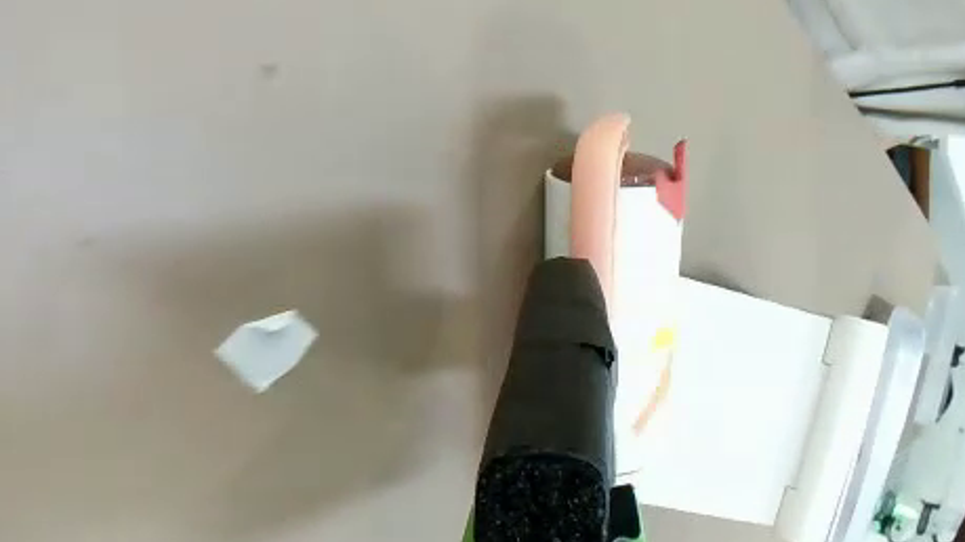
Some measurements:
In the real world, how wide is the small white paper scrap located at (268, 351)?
2.2 cm

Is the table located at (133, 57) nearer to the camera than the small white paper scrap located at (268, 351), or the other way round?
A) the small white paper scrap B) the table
B

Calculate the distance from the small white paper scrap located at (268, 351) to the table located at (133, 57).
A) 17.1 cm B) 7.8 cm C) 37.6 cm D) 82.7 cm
B

